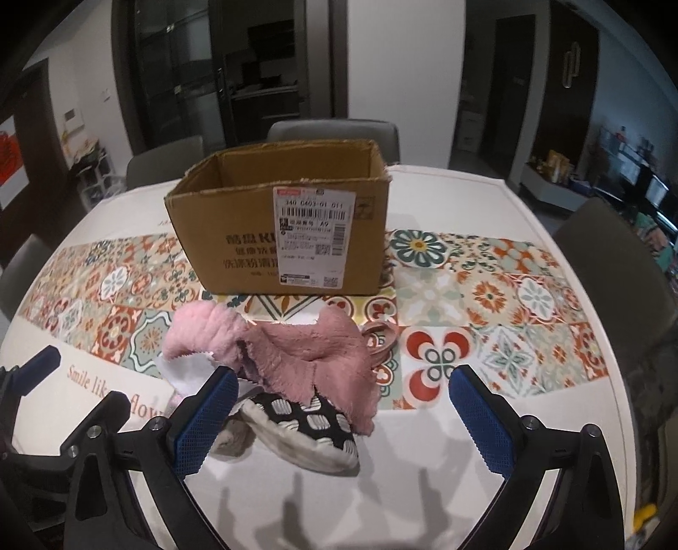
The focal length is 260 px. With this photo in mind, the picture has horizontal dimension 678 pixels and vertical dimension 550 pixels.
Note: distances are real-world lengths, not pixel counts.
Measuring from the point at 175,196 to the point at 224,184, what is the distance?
147mm

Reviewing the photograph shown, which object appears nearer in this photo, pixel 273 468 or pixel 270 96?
pixel 273 468

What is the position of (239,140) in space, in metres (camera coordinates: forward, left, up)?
(2.901, 1.393, 2.042)

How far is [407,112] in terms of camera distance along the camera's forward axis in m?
1.107

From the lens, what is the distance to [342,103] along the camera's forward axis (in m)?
1.101

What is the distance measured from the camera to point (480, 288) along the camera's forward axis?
32.7cm

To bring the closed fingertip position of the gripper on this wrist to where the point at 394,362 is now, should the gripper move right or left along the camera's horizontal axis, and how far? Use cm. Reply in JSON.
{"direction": "right", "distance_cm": 5.2}

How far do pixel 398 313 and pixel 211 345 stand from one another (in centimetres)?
20.7

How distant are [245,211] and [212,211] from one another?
3.5 cm

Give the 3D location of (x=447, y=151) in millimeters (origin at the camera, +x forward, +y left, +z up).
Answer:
(1247, -596, 795)

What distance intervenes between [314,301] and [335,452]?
0.184m

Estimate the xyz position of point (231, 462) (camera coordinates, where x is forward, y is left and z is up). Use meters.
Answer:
(0.189, 0.104, -0.160)

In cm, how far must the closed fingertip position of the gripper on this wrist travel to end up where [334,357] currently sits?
10.9

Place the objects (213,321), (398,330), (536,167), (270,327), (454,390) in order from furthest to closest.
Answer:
1. (536,167)
2. (398,330)
3. (270,327)
4. (213,321)
5. (454,390)

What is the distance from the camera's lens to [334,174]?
1.103 ft

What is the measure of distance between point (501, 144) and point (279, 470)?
3329 mm

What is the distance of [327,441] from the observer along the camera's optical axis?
0.550 feet

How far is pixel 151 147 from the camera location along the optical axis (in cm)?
133.0

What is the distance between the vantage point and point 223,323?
0.192m

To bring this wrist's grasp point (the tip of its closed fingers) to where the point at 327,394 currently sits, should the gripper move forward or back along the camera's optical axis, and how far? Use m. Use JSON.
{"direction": "forward", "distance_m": 0.081}

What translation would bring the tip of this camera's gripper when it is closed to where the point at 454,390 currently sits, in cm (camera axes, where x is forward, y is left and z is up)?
(-2.4, -5.0, -0.9)

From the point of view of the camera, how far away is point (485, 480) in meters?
0.170

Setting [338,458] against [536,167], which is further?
[536,167]

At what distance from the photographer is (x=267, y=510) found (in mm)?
161

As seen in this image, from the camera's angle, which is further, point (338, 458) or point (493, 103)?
point (493, 103)

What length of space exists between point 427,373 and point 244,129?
3.654 meters

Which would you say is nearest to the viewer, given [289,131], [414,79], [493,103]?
[289,131]
